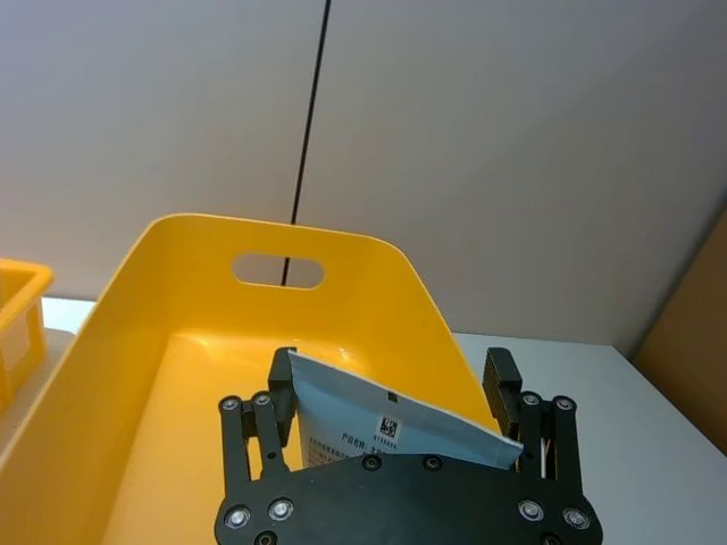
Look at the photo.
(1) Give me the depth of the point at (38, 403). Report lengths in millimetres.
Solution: Somewhere near 172 millimetres.
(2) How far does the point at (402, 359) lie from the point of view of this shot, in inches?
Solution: Looks like 13.7 inches.
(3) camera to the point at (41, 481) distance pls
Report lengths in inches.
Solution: 6.9 inches.
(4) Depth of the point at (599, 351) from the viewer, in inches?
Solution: I'd estimate 21.4 inches.
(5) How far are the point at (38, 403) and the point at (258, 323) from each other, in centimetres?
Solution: That's roughly 24.1 centimetres.
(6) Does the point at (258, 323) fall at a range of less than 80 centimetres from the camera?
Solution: yes
